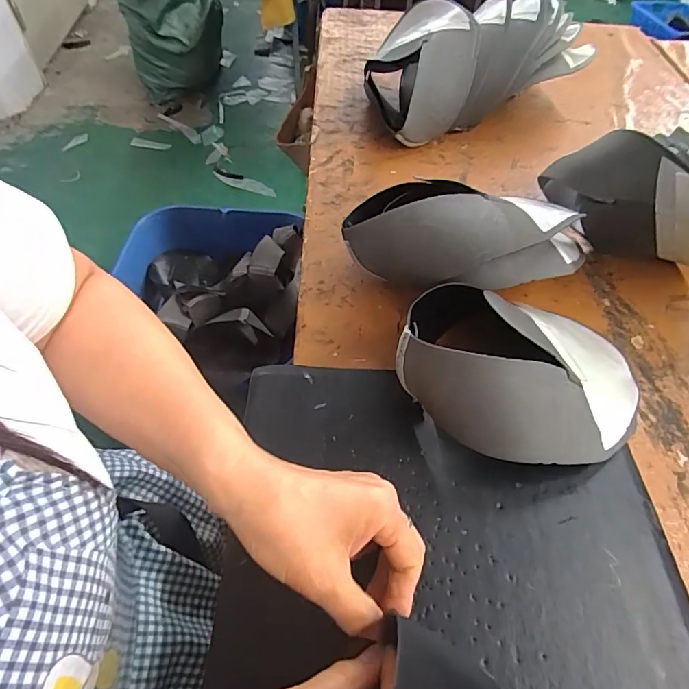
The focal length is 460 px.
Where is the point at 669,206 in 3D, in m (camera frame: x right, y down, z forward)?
(0.307, -0.130, 0.415)

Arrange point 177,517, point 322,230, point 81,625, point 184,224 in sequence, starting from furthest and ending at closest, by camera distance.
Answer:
1. point 184,224
2. point 322,230
3. point 177,517
4. point 81,625

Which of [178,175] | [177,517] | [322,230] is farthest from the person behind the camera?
[178,175]

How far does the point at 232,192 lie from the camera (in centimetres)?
173.3

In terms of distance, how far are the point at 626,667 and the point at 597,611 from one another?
0.103 ft

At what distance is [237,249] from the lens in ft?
4.50

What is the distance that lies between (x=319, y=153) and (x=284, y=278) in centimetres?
56.1

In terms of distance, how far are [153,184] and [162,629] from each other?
5.797 feet

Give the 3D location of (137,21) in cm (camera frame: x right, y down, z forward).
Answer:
(-79.1, -124.4, 181.5)

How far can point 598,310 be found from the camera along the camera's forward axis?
1.558ft

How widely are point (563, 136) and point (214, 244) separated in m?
0.99

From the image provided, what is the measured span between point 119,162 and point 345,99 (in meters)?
1.42

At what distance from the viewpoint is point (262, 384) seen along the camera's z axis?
0.39 metres

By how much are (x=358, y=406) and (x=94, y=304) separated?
8.25 inches

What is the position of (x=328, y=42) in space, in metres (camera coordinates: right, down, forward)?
(-0.027, -0.567, 0.863)

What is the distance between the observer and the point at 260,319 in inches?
44.00

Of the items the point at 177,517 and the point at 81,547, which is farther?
the point at 177,517

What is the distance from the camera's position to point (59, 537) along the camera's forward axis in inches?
8.23

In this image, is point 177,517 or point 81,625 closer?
point 81,625

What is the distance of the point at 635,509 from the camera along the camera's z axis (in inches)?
12.95

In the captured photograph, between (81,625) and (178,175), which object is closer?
(81,625)

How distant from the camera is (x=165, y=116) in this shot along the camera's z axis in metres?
1.95

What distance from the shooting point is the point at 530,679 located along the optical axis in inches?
10.57
